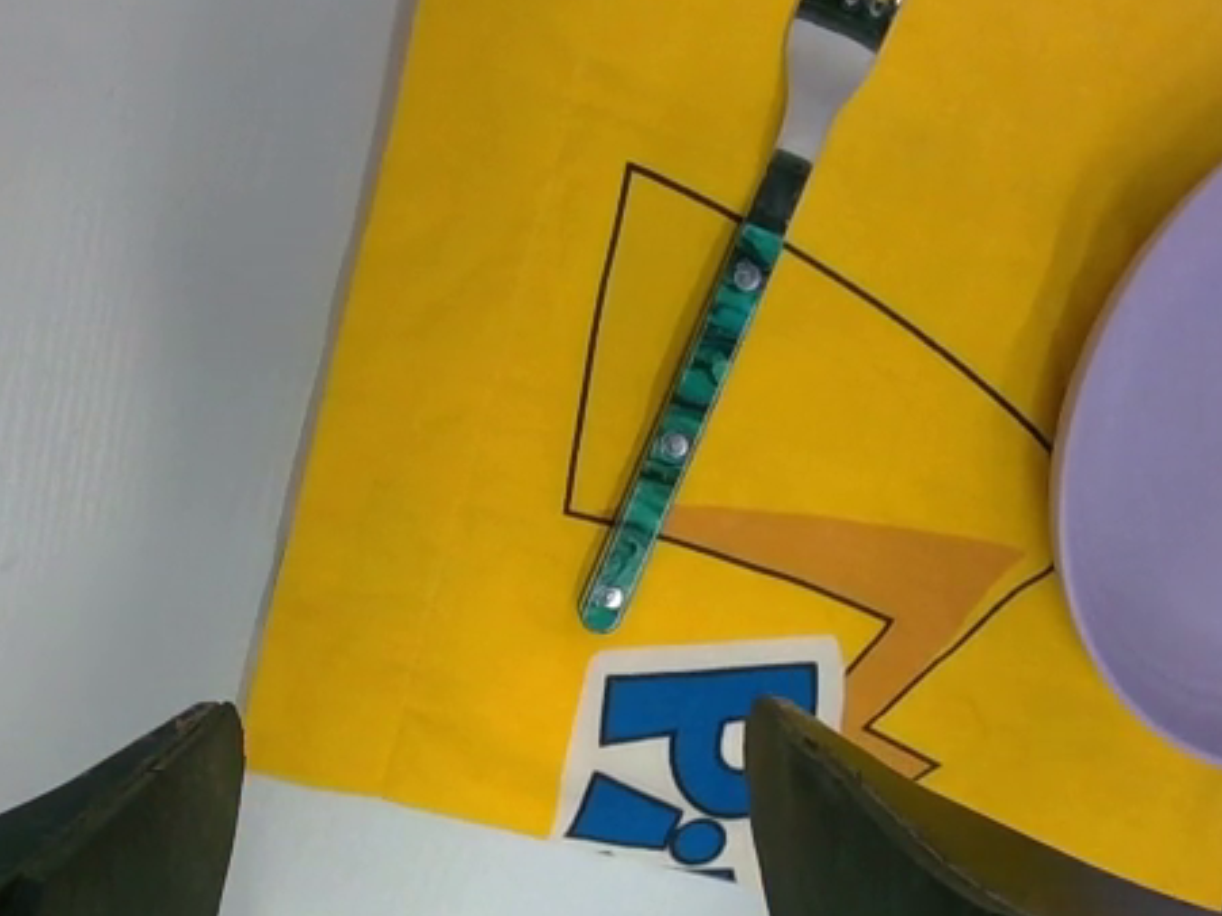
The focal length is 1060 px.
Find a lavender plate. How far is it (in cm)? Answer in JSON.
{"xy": [1193, 456], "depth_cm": 29.8}
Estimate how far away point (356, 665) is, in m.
0.304
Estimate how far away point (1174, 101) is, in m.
0.270
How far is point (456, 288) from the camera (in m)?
0.272
